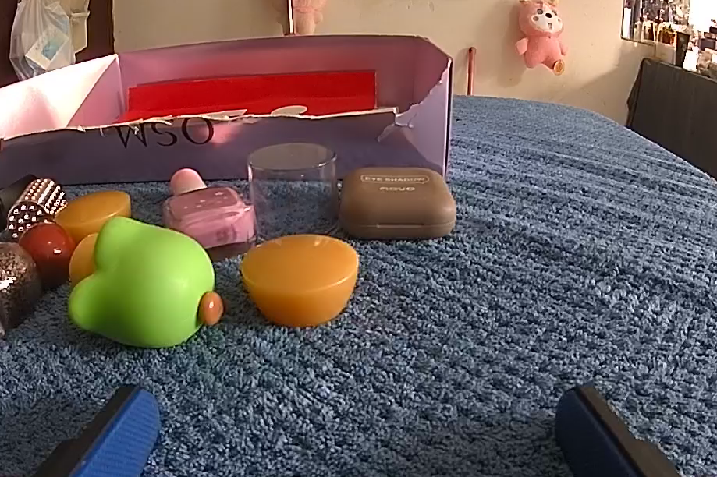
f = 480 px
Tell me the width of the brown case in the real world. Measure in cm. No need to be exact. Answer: 5
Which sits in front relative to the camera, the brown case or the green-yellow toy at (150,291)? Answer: green-yellow toy
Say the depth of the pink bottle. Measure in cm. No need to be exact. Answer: 18
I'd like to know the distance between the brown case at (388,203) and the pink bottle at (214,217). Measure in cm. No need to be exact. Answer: 7
